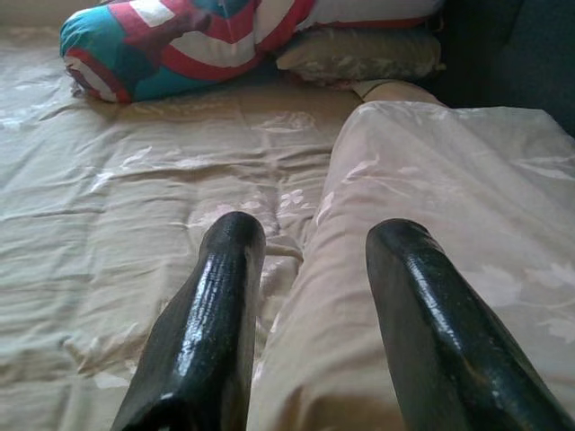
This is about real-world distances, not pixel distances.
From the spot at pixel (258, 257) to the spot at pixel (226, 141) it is 63.4 cm.
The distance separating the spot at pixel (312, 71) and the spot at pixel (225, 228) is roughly 80.2 cm.
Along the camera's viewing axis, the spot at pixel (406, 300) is 7.5 cm out.
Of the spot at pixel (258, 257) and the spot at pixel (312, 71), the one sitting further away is the spot at pixel (312, 71).
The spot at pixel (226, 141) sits 69.5 cm from the camera.
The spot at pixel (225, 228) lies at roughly 9.0 cm from the camera.
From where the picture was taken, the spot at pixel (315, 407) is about 26.0 cm away.
